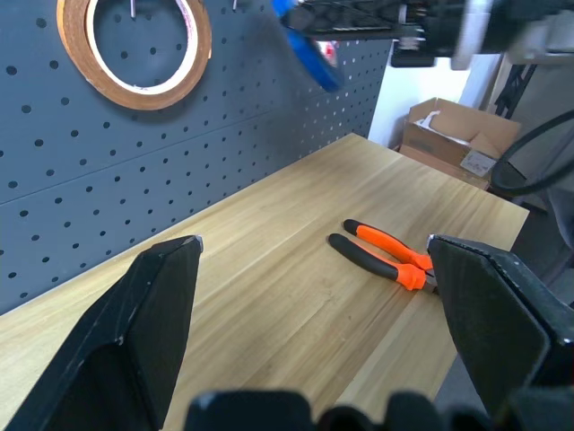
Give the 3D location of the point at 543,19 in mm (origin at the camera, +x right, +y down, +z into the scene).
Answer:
(153, -119, 205)

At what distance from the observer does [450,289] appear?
0.095 m

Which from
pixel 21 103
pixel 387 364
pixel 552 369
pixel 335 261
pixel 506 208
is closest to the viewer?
pixel 552 369

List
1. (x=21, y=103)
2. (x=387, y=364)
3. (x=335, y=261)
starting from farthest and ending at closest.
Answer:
(x=335, y=261)
(x=387, y=364)
(x=21, y=103)

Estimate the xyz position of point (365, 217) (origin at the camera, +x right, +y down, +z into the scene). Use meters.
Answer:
(0.098, -0.002, 0.432)

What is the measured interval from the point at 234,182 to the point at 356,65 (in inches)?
10.41

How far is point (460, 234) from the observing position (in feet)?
1.385

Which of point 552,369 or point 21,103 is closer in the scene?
point 552,369

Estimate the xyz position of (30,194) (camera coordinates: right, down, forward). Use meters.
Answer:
(-0.188, -0.018, 0.258)

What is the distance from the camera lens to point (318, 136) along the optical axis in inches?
21.00

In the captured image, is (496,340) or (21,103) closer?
(496,340)

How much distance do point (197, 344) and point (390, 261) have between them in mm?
197

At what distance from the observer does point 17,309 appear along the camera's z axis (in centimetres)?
28.9

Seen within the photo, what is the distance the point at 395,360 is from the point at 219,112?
28.2 cm

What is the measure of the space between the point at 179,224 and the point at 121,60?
0.181 m

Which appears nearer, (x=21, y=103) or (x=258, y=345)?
(x=21, y=103)

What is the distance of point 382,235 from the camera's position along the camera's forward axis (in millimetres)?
383

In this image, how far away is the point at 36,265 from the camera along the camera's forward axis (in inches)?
11.29

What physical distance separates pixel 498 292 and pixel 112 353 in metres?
0.076

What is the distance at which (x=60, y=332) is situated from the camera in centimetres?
27.5

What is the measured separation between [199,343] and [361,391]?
130 mm

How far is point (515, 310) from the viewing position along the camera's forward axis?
0.069 m

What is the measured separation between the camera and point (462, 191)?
51.1 cm
